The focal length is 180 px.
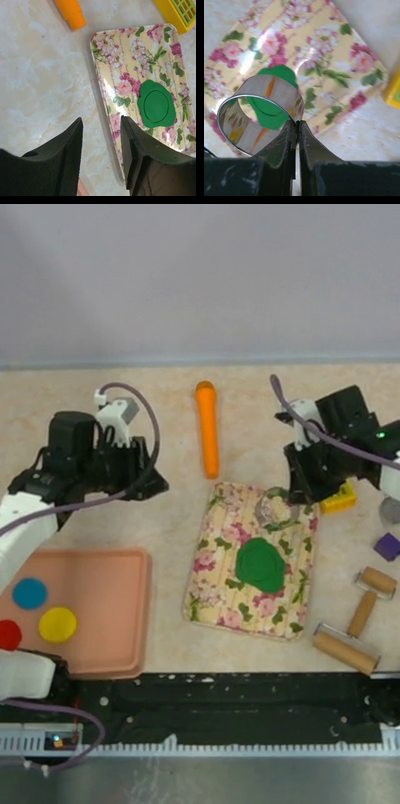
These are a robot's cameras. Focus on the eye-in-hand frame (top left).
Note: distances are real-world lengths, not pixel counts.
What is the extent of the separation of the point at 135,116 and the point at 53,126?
0.157 m

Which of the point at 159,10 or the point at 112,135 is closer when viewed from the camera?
the point at 112,135

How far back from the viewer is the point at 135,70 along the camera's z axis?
34.4cm

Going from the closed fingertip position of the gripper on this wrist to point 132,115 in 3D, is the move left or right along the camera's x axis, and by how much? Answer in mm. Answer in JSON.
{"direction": "right", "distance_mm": 61}

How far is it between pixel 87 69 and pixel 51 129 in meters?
0.117

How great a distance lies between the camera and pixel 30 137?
0.884 ft

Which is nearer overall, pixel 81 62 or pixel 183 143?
pixel 81 62

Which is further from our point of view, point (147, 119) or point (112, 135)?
point (147, 119)

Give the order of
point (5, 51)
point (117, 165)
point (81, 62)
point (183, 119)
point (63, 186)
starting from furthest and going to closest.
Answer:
point (183, 119), point (117, 165), point (81, 62), point (5, 51), point (63, 186)

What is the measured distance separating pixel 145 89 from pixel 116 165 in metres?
0.157

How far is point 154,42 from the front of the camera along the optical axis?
367 mm

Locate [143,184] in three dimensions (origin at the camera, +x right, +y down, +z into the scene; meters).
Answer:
(0.019, 0.036, 0.072)

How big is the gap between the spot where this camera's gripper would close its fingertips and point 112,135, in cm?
16.9

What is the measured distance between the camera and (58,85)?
287mm

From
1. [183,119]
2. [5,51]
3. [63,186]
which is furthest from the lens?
[183,119]

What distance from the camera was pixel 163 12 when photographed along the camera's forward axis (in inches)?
14.66

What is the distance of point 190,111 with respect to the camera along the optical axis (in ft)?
1.301

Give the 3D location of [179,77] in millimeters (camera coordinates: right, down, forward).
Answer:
(186, -47, 394)

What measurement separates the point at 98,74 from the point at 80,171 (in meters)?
0.170

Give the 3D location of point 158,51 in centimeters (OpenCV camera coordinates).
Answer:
(12.8, -9.9, 37.0)

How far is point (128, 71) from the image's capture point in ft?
1.108

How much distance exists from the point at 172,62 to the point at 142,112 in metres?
0.141

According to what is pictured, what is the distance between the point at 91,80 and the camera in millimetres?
310

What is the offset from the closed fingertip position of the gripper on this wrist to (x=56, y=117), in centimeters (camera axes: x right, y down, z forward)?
(-7.1, 1.2, 13.6)

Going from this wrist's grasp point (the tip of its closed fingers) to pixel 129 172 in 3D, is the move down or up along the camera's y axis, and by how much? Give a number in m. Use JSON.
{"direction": "down", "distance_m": 0.025}

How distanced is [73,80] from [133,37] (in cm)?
15.1

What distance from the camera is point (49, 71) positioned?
0.281 meters
